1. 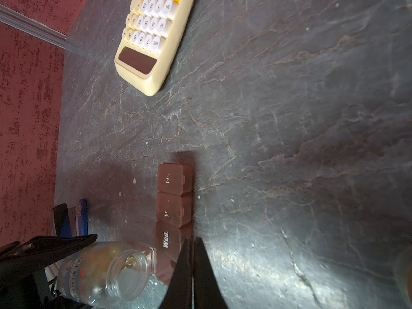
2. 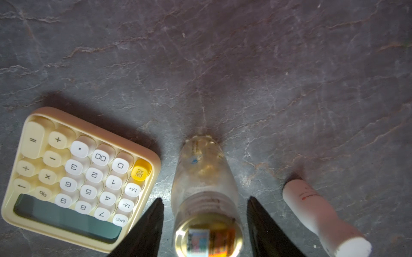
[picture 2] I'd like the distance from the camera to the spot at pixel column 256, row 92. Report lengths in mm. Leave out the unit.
155
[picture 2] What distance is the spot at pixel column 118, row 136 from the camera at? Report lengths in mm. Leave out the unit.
145
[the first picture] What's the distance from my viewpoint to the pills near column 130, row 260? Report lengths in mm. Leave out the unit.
151
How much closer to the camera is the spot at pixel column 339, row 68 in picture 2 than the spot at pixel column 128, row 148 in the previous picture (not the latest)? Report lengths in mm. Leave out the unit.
119
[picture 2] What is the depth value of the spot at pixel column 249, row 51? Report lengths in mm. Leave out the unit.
145
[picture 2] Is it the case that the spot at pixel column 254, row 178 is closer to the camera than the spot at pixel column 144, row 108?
Nope
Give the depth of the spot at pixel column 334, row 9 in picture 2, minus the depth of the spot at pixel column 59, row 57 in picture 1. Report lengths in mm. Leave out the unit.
-483
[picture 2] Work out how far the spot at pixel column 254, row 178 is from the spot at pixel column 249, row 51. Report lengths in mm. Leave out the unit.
138
